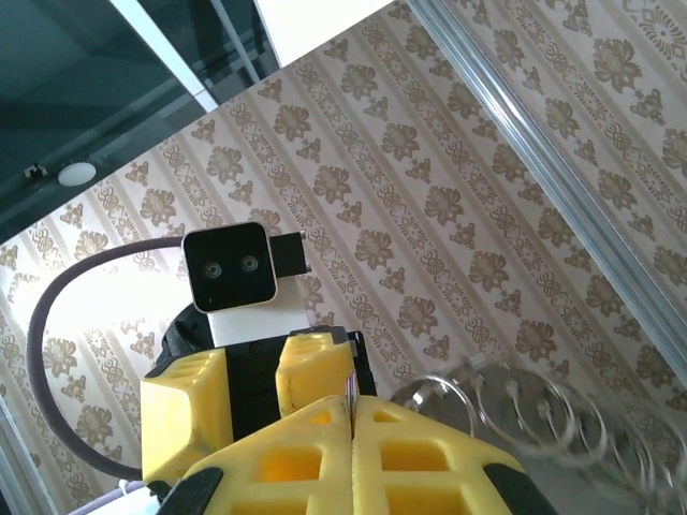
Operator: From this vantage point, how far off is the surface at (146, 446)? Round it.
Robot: Its depth is about 0.13 m.
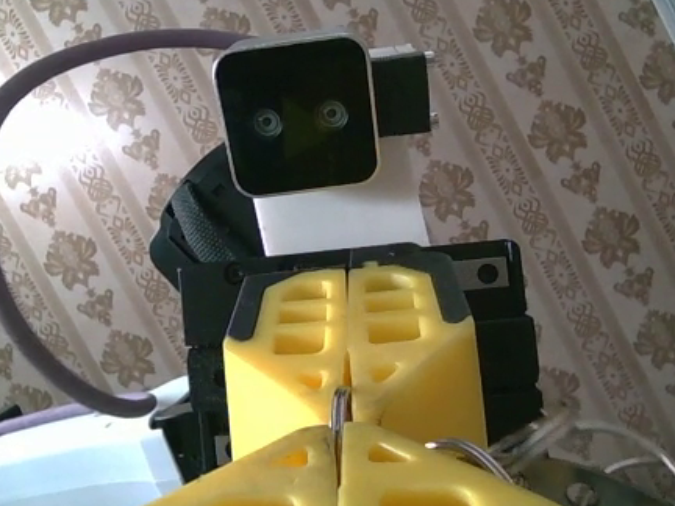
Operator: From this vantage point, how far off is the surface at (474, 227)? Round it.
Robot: Its depth is about 0.70 m.
